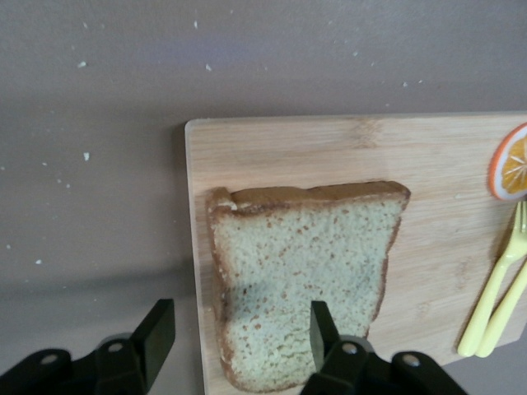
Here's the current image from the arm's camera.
1. Are my finger tips less than 0.22 m off from the wooden cutting board at pixel (329, 148)? Write 1 for yes and 0 for no.
1
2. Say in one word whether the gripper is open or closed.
Open
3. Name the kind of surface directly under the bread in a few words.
A light wooden board
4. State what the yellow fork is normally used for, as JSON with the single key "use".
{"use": "picking up and eating food"}
